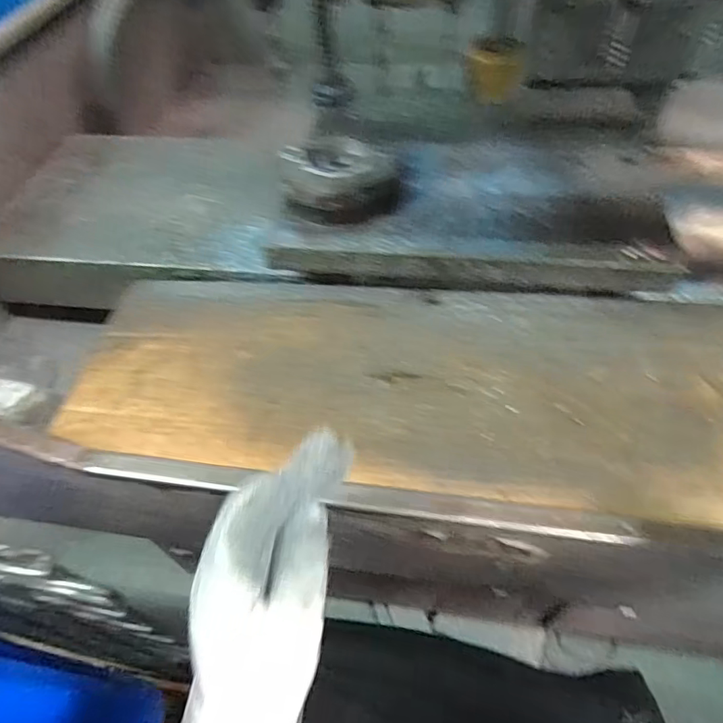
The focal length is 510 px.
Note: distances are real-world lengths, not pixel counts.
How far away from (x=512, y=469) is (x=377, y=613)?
82.1cm

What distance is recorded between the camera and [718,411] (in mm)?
359

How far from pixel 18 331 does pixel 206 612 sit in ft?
1.925

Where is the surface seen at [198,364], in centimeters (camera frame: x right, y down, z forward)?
(-14.0, 0.2, 43.5)

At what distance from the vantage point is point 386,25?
389 mm

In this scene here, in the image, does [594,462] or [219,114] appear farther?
[219,114]

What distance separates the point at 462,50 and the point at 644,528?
13.88 inches

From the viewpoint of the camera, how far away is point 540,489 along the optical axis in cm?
34.1

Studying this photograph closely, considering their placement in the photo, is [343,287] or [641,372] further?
[343,287]

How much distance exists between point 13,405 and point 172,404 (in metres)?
0.238

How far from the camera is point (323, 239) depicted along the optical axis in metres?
0.456

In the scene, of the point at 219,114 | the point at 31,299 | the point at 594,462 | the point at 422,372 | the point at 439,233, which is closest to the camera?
the point at 594,462

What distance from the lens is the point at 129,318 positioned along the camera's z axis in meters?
0.474

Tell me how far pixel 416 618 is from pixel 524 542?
2.649ft

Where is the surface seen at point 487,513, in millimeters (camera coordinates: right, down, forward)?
(78, 94, 317)

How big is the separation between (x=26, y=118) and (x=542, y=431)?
711mm

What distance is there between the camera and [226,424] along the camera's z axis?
0.396 metres

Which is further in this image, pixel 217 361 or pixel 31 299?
pixel 31 299

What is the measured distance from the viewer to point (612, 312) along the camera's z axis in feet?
1.390

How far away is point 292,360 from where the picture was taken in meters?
0.422

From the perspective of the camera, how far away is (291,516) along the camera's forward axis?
226 mm

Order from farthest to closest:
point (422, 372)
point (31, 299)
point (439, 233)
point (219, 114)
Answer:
1. point (219, 114)
2. point (31, 299)
3. point (439, 233)
4. point (422, 372)

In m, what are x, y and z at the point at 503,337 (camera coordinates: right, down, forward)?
(0.115, -0.019, 0.412)
